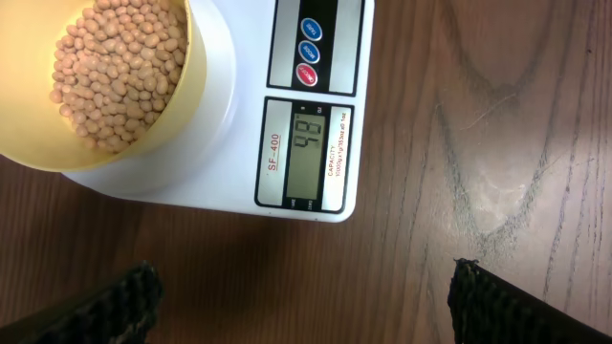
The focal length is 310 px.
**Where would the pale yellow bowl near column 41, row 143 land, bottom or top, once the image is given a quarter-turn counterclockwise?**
bottom

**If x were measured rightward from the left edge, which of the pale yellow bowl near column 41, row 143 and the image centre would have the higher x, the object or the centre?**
the centre

